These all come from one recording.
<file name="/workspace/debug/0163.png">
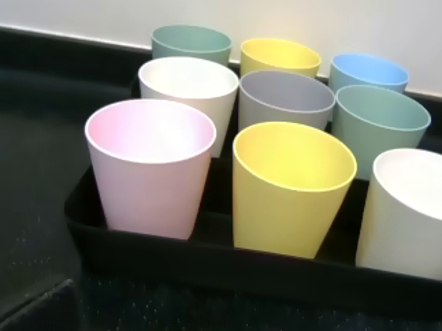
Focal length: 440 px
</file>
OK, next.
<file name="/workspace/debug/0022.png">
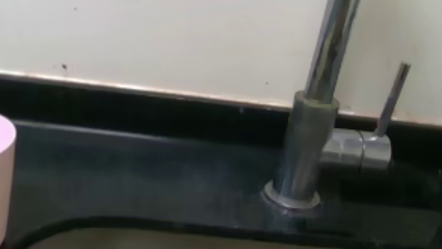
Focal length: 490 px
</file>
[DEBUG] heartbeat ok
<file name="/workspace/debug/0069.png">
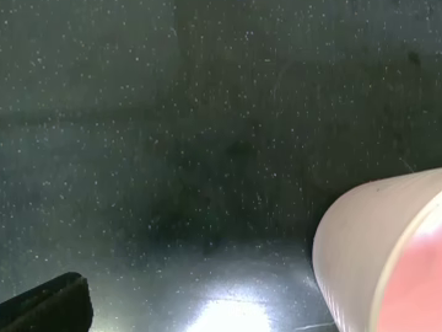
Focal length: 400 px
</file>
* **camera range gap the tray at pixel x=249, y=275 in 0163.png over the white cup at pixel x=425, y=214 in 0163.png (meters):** 0.04
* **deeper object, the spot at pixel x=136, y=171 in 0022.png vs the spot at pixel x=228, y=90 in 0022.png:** spot at pixel x=228, y=90 in 0022.png
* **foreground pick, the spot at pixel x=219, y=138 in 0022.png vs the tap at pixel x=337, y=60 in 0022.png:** tap at pixel x=337, y=60 in 0022.png
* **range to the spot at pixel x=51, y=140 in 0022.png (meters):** 0.44
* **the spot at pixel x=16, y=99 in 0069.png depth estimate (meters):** 0.15
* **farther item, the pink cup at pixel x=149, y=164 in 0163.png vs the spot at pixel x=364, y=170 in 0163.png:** spot at pixel x=364, y=170 in 0163.png
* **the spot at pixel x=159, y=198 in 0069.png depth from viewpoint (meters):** 0.16
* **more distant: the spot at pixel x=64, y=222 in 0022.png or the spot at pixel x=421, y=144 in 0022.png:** spot at pixel x=421, y=144 in 0022.png
